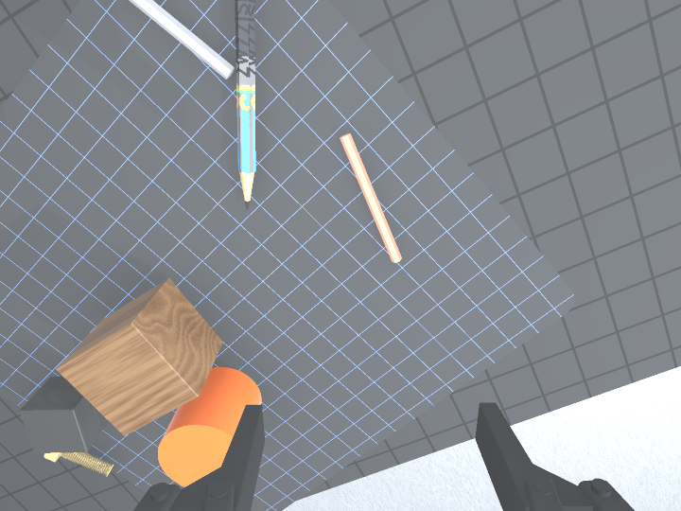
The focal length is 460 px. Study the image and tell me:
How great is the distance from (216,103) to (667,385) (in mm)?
1339

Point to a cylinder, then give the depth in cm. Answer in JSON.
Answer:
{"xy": [206, 426], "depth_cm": 22.8}

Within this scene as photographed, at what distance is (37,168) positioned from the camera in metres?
0.23

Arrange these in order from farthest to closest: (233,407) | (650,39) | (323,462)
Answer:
(323,462) → (233,407) → (650,39)

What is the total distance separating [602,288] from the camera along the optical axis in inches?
9.79

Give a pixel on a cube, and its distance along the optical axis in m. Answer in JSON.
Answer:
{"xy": [144, 359], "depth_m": 0.213}

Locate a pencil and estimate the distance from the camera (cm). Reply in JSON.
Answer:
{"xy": [246, 93], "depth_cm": 20.6}

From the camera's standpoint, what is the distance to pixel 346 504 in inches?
52.13

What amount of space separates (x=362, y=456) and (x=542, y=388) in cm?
11.9

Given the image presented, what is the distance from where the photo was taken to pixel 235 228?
0.783 ft

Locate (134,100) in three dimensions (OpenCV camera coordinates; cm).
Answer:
(-9.6, -7.2, 21.5)

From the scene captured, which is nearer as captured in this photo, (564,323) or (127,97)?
(127,97)

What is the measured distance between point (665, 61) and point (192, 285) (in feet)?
0.83

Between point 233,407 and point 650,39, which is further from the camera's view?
point 233,407

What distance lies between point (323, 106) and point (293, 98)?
0.046ft

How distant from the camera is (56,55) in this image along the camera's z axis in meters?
0.21

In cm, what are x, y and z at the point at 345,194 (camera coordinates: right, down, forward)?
(0.3, -3.1, 23.1)

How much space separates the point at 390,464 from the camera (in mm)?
299

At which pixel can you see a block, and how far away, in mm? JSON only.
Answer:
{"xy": [61, 418], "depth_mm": 250}

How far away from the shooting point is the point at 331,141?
0.726ft

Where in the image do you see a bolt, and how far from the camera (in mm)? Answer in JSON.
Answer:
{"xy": [83, 459], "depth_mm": 288}

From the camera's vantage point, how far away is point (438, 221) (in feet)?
0.77
